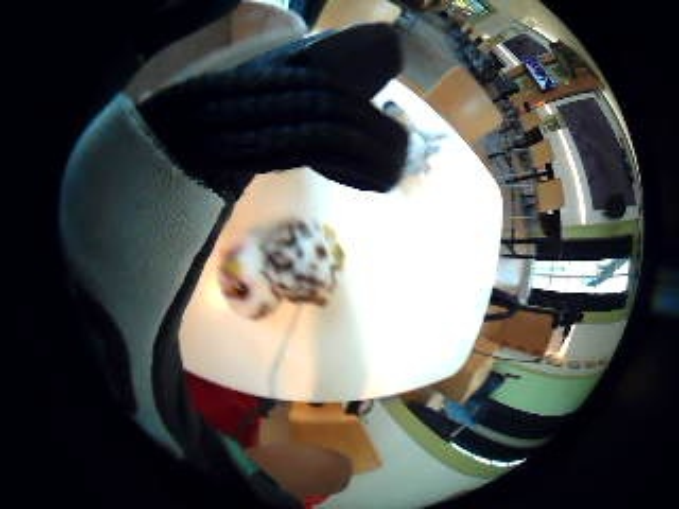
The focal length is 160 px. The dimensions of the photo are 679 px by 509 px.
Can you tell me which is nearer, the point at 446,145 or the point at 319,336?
the point at 319,336

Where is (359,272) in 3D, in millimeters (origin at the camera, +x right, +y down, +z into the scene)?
(25, 46, 263)

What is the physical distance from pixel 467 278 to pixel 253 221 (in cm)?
49.7

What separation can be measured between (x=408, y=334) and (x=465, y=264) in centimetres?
23.3

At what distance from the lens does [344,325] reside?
25.3 centimetres

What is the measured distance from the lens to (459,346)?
36.6 centimetres

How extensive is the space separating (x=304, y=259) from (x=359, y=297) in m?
0.134

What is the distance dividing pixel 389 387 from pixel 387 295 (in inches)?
9.67

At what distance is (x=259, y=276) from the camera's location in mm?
168

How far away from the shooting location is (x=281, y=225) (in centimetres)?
22.4

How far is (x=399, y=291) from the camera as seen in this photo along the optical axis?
28.5cm

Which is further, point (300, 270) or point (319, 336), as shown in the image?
point (319, 336)

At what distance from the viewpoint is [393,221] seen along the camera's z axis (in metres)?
0.285

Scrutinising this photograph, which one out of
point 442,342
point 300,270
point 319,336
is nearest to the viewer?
point 300,270

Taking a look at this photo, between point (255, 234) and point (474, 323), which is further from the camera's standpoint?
point (474, 323)

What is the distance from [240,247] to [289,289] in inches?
3.08

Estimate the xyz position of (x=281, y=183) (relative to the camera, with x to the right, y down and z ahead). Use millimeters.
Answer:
(-98, -95, 227)

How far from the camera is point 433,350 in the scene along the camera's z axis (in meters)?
0.323

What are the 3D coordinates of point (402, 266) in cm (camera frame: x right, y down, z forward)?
(10.7, 4.0, 28.8)

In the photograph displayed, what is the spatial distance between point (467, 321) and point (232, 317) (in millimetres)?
575

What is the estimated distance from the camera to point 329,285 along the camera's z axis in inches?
7.54

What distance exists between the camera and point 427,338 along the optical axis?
311mm

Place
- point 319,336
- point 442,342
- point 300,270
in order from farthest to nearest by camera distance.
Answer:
point 442,342
point 319,336
point 300,270
